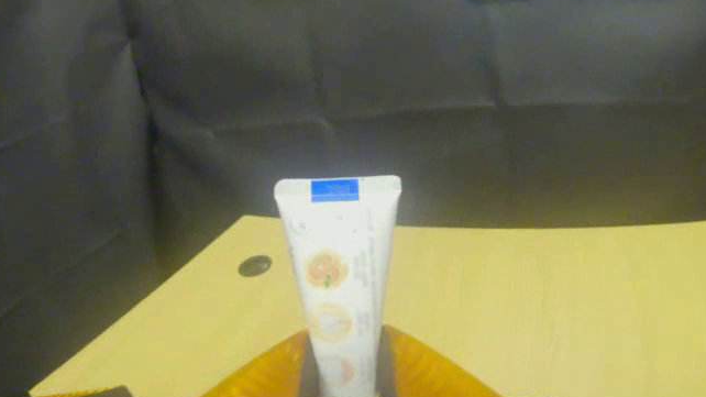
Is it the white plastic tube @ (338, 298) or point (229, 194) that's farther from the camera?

Point (229, 194)

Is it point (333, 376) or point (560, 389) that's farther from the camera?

Point (560, 389)

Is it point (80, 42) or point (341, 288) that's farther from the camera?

Point (80, 42)

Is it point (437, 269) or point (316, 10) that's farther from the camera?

Point (316, 10)

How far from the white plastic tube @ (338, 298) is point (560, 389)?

Around 0.275 metres

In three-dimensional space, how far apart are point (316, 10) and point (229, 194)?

Around 0.485 metres

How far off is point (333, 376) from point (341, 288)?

Around 0.051 metres

